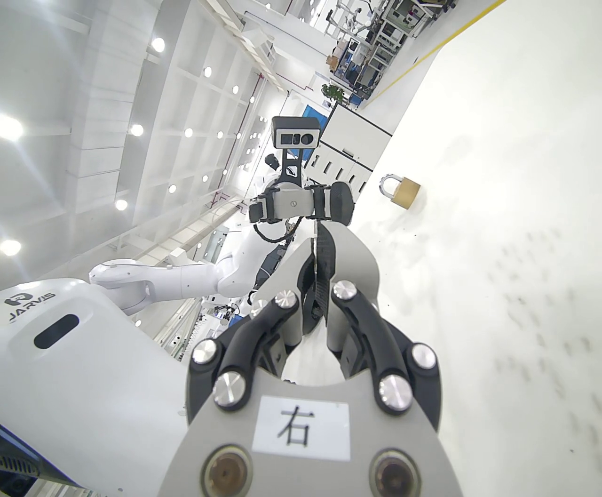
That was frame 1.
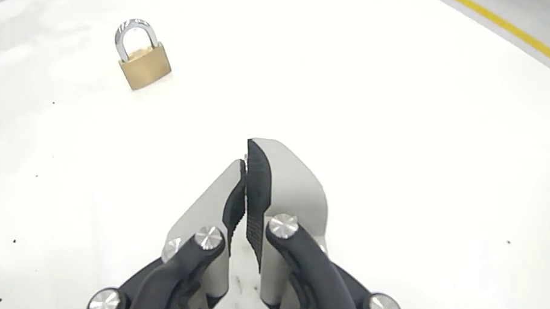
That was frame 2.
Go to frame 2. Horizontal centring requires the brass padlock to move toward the right.
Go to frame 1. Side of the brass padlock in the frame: right.
